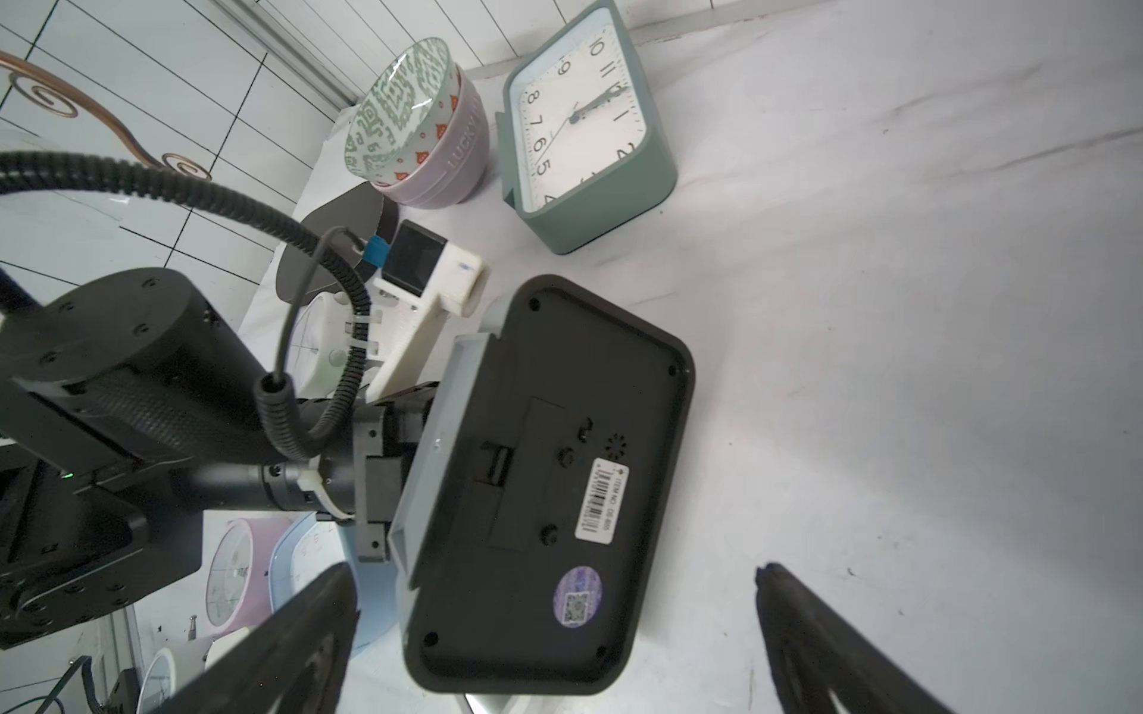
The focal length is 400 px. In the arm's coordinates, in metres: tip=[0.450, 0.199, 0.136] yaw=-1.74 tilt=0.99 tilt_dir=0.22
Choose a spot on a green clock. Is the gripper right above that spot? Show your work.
Green clock: at (589, 172)
Spot straight below the gripper: (682, 567)
Offset right in the image ≈ -0.022 m
Offset up in the image ≈ 0.204 m
Image right, in the arm's axes = (cos(yaw), sin(yaw)) = (cos(-1.74), sin(-1.74)) = (-0.168, -0.986)
Image up, in the arm's axes = (-sin(yaw), cos(yaw)) = (0.986, -0.168)
Move = offset right · image right + offset up · image up = -0.022 · (-0.168, -0.986) + 0.204 · (0.986, -0.168) = (0.205, -0.013) m
Target = tip + move = (0.450, 0.199) + (0.205, -0.013) = (0.655, 0.186) m
Distance to move = √(0.205² + (-0.013)²) = 0.205 m
Lined up (within 0.02 m)? 0.205 ≥ 0.02, so no
